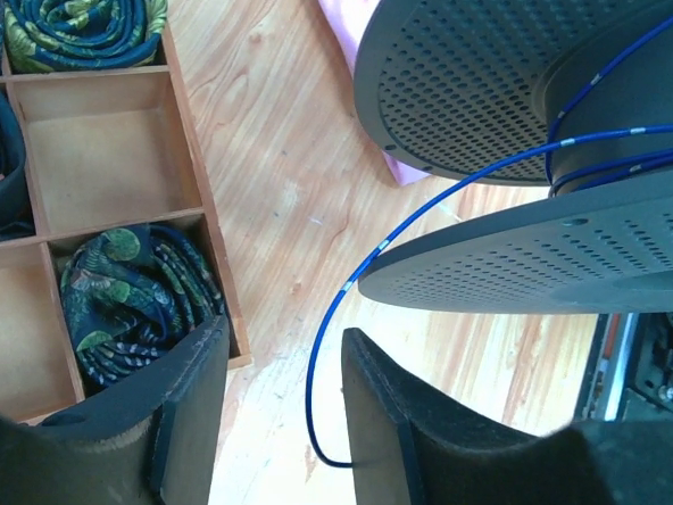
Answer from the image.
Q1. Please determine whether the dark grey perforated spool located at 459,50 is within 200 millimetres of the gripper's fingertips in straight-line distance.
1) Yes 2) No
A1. 1)

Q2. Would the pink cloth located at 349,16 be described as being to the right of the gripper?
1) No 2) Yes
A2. 2)

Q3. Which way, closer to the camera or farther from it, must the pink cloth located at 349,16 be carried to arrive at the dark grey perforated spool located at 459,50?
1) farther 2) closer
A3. 2)

